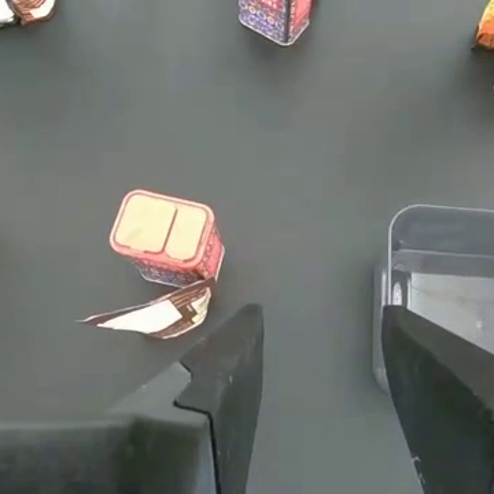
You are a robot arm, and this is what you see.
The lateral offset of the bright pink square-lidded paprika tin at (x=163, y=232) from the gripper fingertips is 0.09 metres left.
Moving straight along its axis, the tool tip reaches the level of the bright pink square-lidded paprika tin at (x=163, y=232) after 0.19 metres.
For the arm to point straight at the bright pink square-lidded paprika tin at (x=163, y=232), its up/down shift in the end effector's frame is 0.04 metres down.
